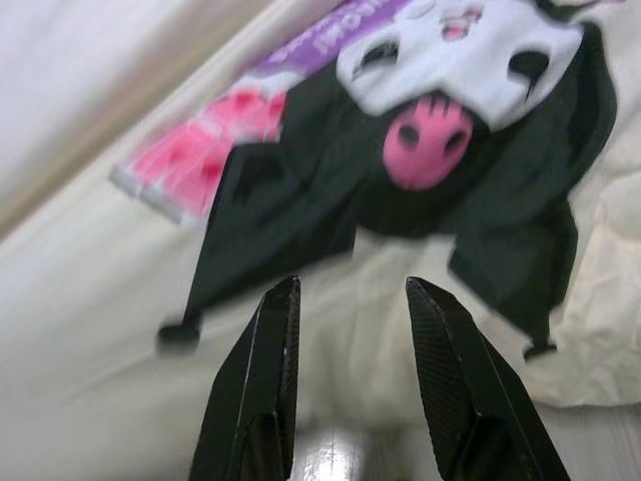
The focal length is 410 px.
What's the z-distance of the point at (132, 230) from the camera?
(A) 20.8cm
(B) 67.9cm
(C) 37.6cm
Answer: A
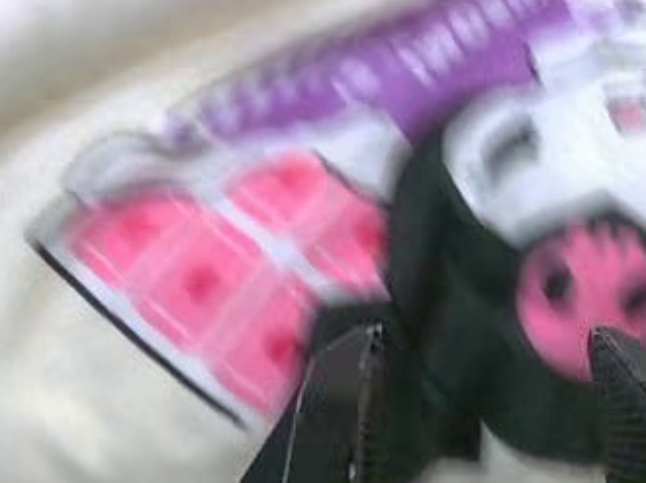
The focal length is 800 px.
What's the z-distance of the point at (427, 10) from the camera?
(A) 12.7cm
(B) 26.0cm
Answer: B
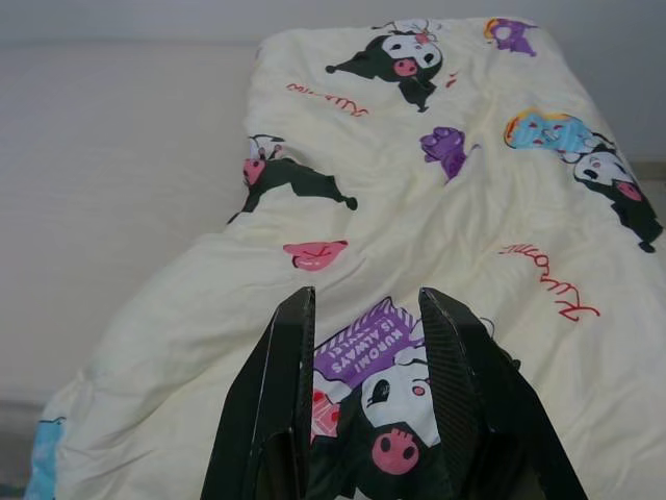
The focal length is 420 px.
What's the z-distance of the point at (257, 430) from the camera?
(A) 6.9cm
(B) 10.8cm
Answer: A
